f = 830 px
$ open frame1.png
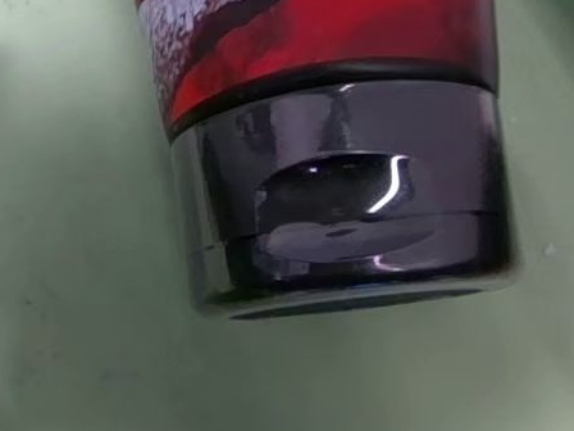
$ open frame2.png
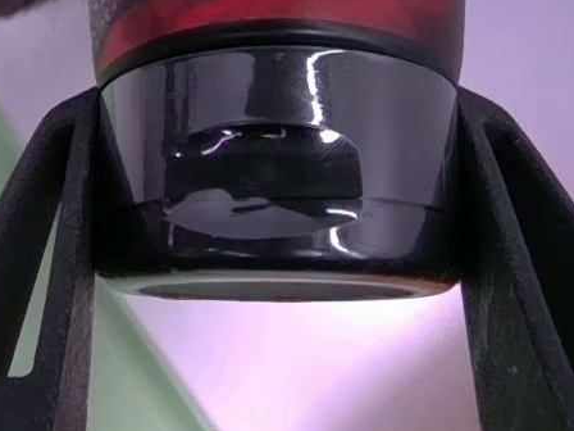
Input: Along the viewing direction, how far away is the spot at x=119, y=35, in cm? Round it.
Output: Roughly 11 cm
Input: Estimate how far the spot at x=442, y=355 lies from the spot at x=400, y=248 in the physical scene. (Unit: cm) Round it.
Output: Roughly 26 cm
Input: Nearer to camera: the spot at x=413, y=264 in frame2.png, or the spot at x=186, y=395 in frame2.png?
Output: The spot at x=413, y=264 in frame2.png
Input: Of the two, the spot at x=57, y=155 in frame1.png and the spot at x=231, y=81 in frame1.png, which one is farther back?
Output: The spot at x=57, y=155 in frame1.png
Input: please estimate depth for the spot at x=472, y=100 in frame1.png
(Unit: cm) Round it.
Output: Roughly 11 cm
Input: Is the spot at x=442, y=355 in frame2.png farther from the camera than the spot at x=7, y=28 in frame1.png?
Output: Yes
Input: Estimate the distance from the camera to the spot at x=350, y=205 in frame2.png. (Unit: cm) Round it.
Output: Roughly 10 cm
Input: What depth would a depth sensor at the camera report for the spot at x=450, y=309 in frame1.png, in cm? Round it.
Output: Roughly 16 cm
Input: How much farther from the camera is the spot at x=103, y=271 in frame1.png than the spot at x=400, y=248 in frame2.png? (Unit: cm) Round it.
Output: 4 cm
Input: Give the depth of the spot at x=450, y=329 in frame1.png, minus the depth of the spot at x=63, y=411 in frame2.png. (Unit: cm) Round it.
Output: 7 cm
